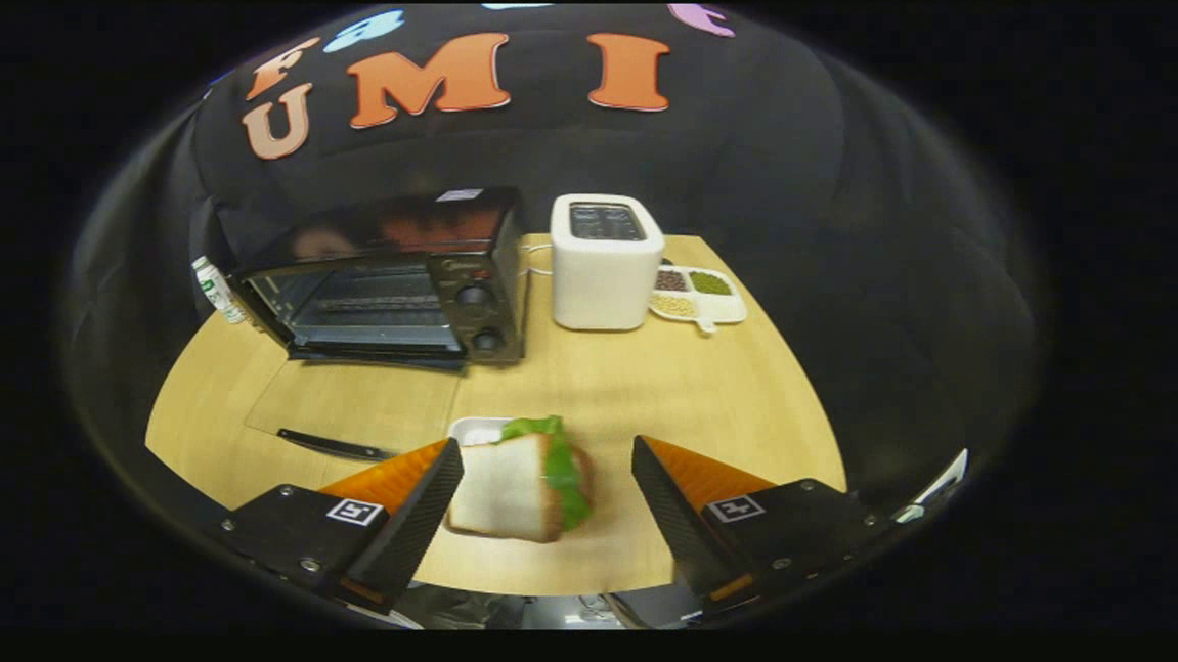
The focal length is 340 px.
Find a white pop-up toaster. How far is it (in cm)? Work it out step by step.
Position in the image: (605, 233)
Edge pixels: (553, 261), (660, 261)
Size in pixels = 660 − 553 = 107 px
Physical size ≈ 11.8 cm
Depth = focal length × physical size / size in pixels = 340 × 11.8 / 107 = 37.5 cm
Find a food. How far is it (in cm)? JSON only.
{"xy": [523, 494], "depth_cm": 18.9}
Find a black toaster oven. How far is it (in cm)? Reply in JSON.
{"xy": [413, 313], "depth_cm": 42.6}
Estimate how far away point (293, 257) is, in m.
0.276
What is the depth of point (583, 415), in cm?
35.1
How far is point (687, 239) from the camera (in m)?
0.647
